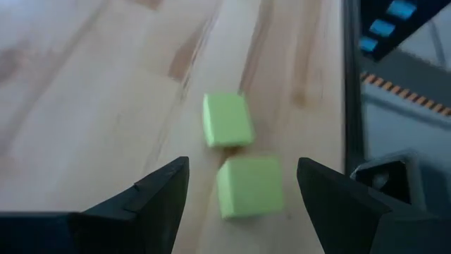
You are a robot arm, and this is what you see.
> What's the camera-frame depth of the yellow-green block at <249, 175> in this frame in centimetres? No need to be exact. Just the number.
13
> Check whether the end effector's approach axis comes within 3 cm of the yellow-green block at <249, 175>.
yes
